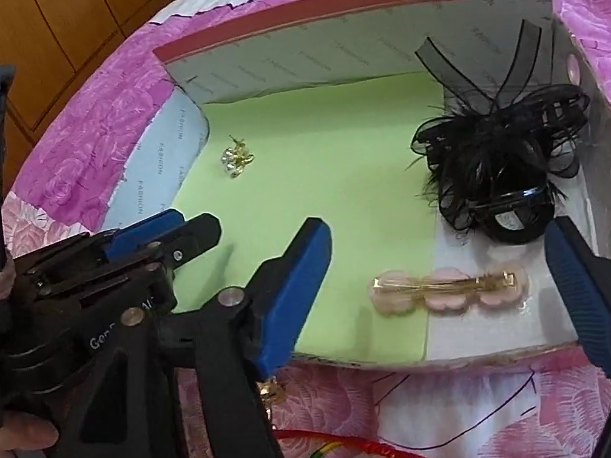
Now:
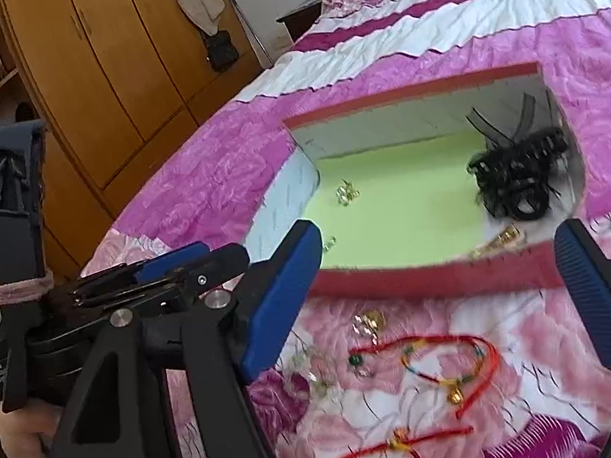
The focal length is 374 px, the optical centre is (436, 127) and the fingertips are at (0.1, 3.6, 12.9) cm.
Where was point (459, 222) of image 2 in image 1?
[394, 229]
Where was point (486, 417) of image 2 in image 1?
out of view
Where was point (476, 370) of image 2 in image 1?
out of view
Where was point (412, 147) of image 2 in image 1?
[331, 91]
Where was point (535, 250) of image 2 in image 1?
[547, 355]
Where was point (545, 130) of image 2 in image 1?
[552, 89]
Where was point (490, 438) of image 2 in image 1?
out of view
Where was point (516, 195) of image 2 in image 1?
[496, 199]
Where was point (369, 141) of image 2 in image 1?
[274, 79]
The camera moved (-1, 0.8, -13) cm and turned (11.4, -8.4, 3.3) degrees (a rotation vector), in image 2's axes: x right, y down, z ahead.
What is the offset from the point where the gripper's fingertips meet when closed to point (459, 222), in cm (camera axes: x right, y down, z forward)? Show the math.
Same point in image 1: (394, 229)
Lens distortion: small
Corrected for the turn = (394, 229) rotated by (-11.4, 8.4, -3.3) degrees = (457, 315)
Parallax in y = 315 - 222 = 93 px
Pixels from centre = 315 - 127 = 188 px
Depth = (focal length * move down - pixels from centre * move ahead) / parallax = (374 * 0.8 - 188 * (-13)) / 93 = (299.2 - (-2444)) / 93 = 2743.2 / 93 = 29.5 cm
Right of the camera ≈ 1.9 cm
Down from the camera ≈ 7.7 cm
Offset = (right, down, depth) - fingertips = (1.9, 7.7, 29.5) - (0.1, 3.6, 12.9) = (1.8, 4.1, 16.6) cm
Between the fingers? no
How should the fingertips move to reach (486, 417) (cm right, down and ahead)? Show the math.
Same point in image 1: out of view, so can't triangulate
Estimated depth ≈ 15.5 cm
Right of the camera ≈ 2.7 cm
Down from the camera ≈ 15.6 cm
Offset = (right, down, depth) - fingertips = (2.7, 15.6, 15.5) - (0.1, 3.6, 12.9) = (2.6, 12.0, 2.6) cm
Between the fingers? no
